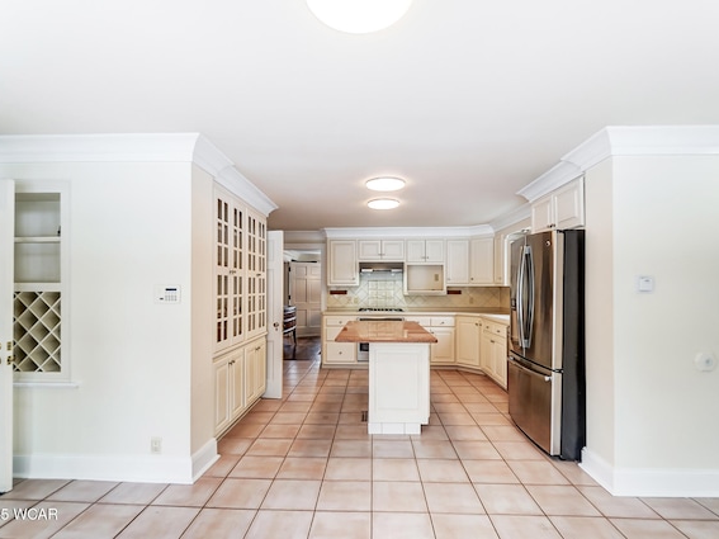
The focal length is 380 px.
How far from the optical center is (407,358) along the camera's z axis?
135 inches

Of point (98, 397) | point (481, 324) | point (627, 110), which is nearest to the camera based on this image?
point (627, 110)

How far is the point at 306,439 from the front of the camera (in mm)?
3285

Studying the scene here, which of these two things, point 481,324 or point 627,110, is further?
point 481,324

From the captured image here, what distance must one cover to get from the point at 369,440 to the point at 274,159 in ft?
8.17

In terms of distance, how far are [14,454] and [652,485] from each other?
431cm

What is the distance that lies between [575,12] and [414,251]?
504 centimetres

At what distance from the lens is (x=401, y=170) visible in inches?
125

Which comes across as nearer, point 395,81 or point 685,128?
point 395,81

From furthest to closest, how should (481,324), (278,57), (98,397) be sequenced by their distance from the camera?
(481,324), (98,397), (278,57)

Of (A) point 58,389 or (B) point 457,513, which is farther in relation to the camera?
(A) point 58,389

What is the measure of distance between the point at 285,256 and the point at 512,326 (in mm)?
6686

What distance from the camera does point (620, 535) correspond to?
2002 mm

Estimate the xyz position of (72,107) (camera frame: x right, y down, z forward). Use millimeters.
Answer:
(-1605, -911, 2140)

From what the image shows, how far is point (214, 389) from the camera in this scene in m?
3.03

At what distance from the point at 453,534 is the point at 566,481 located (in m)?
1.06

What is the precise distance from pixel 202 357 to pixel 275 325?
179 centimetres

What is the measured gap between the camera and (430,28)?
143 cm

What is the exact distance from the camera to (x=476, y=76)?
5.74 ft

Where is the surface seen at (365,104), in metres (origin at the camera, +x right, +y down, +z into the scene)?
(0.04, -0.89, 2.02)

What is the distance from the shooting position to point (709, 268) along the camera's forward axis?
2.40 metres

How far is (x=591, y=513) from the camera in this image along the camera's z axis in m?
2.21

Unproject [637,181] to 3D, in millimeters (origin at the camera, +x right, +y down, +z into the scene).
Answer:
(1838, -579, 2439)
